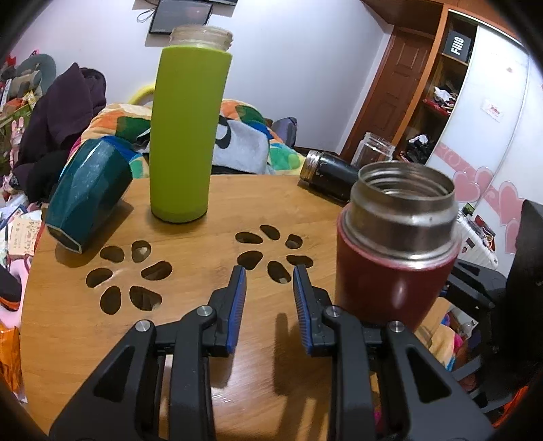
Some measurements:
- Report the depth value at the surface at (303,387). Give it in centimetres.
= 10.3
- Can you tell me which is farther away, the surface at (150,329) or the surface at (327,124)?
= surface at (327,124)
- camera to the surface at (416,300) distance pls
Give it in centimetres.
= 6.7
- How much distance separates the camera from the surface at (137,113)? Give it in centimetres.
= 57.3
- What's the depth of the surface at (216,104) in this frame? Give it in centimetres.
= 15.0
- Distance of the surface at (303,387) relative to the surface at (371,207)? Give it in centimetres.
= 12.0
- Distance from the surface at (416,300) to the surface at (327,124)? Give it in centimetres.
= 243.9
